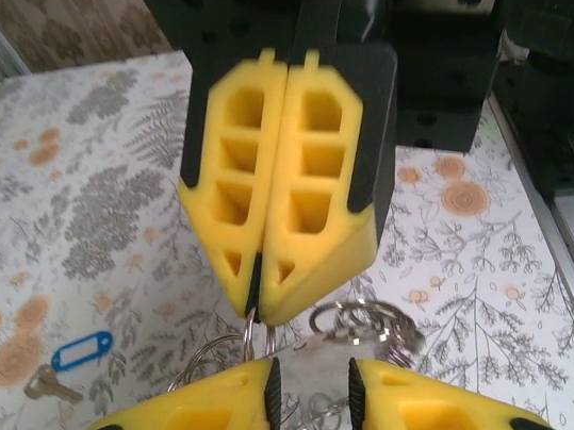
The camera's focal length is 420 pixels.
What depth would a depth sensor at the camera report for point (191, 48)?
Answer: Somewhere near 5.2 in.
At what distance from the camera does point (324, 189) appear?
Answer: Maybe 3.8 in.
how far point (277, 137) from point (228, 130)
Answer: Around 0.5 in, point to point.
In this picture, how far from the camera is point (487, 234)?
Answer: Its depth is about 12.9 in.
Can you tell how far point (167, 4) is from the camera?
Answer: Maybe 4.8 in.
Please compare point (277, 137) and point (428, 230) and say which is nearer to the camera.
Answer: Point (277, 137), I think.
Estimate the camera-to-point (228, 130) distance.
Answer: About 4.2 in from the camera.
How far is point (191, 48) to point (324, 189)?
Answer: Around 2.8 in, point to point.
